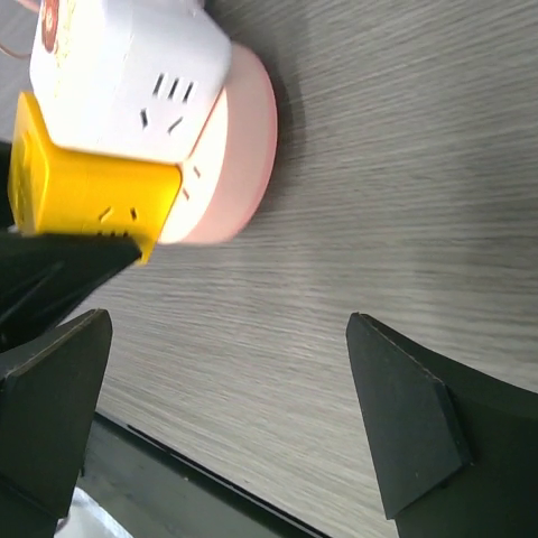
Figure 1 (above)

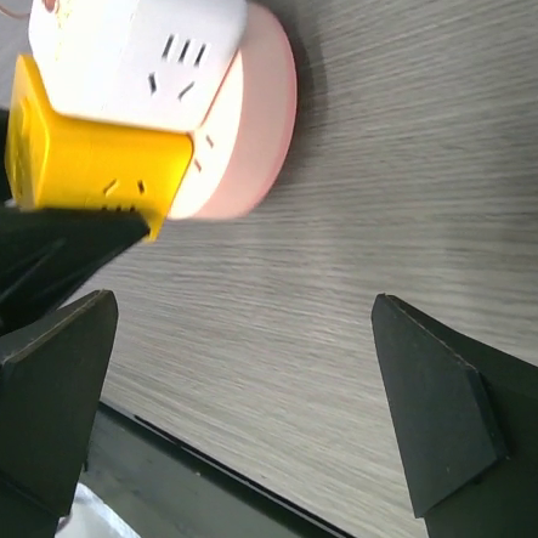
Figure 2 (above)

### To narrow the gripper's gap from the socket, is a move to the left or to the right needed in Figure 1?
left

